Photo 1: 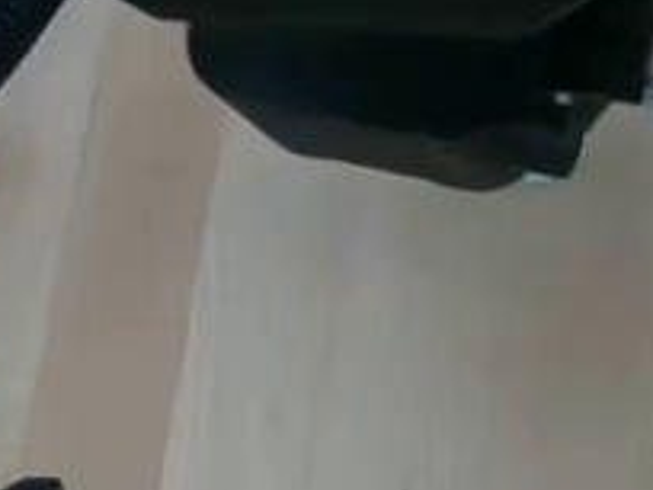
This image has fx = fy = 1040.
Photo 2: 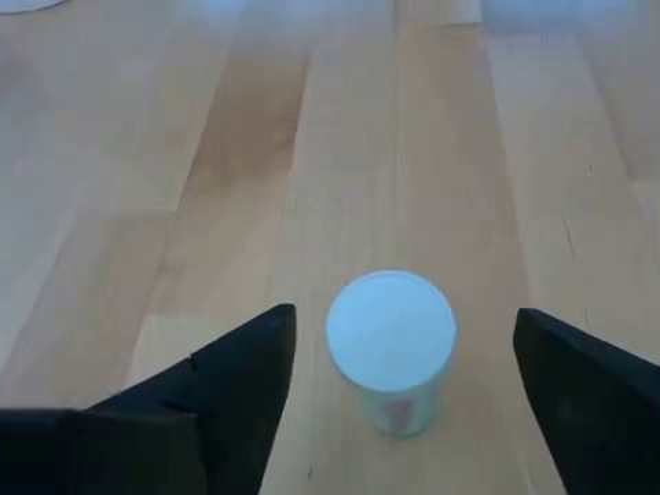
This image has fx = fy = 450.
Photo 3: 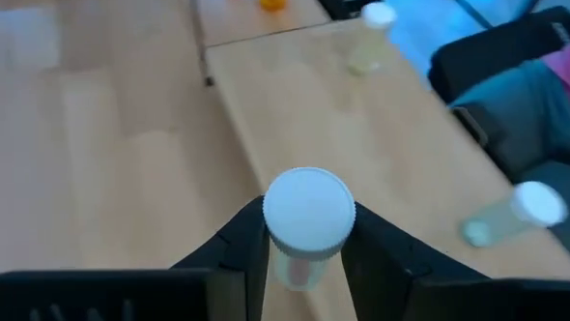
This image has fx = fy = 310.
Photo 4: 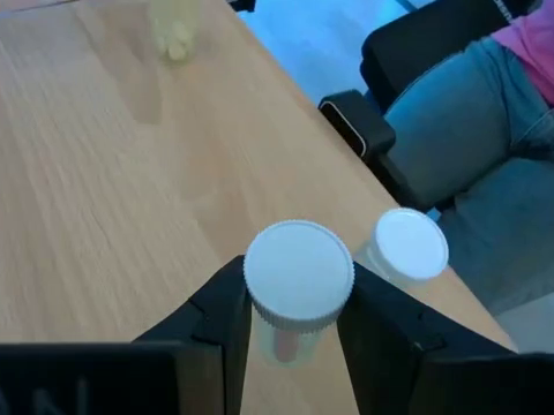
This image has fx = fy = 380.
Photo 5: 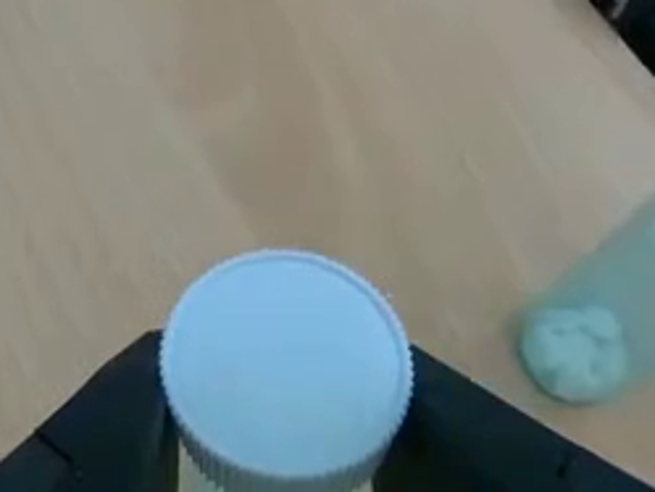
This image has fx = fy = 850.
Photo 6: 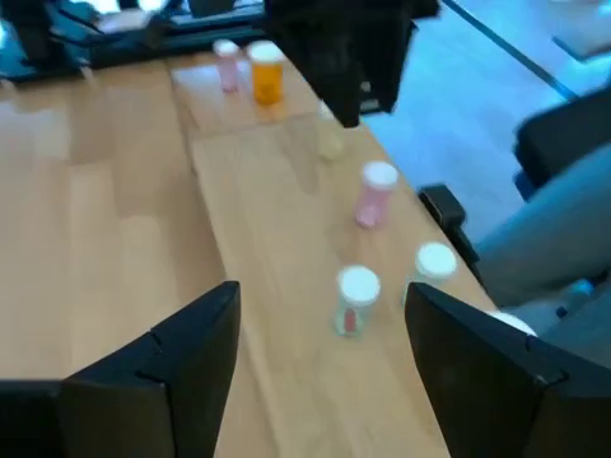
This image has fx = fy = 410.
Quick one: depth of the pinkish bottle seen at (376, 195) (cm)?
34.0cm.
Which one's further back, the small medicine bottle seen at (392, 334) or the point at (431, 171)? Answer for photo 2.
The point at (431, 171).
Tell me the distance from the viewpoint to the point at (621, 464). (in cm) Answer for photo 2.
6.4cm.
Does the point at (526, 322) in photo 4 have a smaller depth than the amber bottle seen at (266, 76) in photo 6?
No.
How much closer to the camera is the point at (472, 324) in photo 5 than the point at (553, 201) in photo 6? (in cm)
54.2cm.
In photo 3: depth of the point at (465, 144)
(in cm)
28.1cm.
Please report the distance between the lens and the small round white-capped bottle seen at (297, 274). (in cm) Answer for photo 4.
8.9cm.
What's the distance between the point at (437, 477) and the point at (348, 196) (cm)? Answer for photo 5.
10.3cm.
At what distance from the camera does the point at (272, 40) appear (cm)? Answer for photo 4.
162.1cm.
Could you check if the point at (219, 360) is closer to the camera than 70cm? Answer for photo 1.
Yes.
